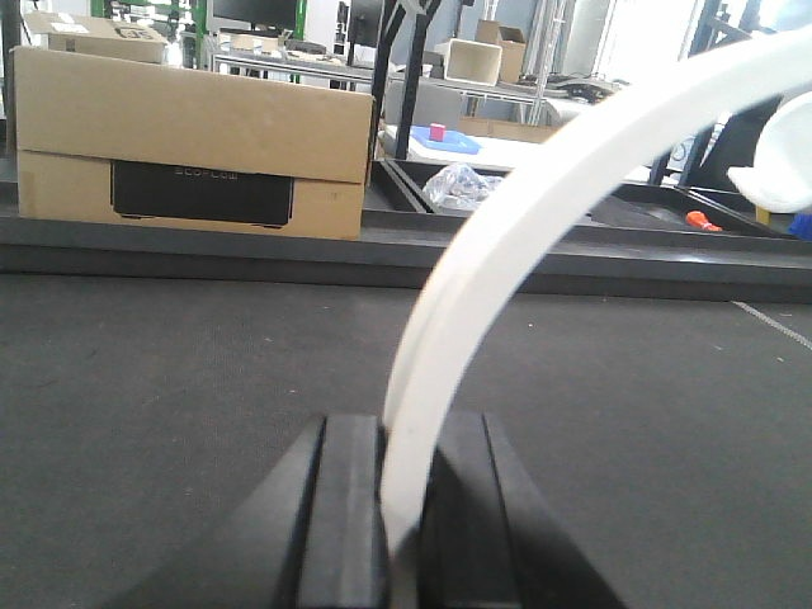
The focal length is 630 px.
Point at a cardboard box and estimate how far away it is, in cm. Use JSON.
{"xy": [128, 142], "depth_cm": 85.1}
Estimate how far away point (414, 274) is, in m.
1.006
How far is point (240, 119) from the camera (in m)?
0.874
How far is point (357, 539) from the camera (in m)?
0.080
